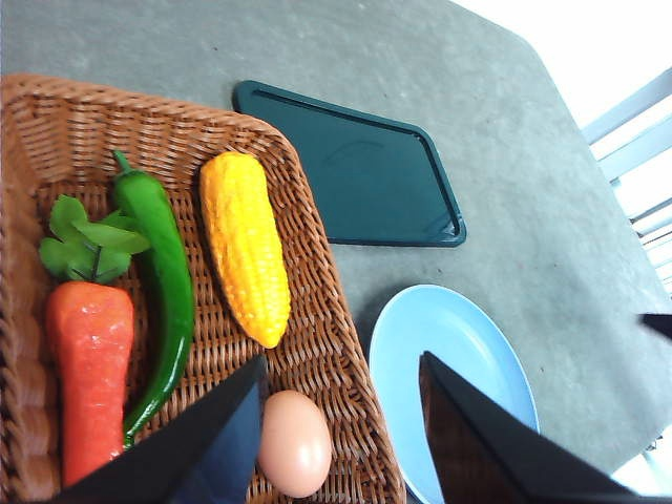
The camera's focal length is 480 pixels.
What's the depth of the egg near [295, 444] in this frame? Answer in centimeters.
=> 27.2 centimeters.
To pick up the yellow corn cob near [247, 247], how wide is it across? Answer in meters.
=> 0.045 meters.
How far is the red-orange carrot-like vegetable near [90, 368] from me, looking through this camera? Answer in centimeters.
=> 23.2 centimeters.
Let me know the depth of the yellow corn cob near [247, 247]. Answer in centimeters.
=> 30.7 centimeters.
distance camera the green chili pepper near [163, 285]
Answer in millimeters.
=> 279 millimeters.
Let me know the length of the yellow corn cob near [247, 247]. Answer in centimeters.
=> 13.7 centimeters.
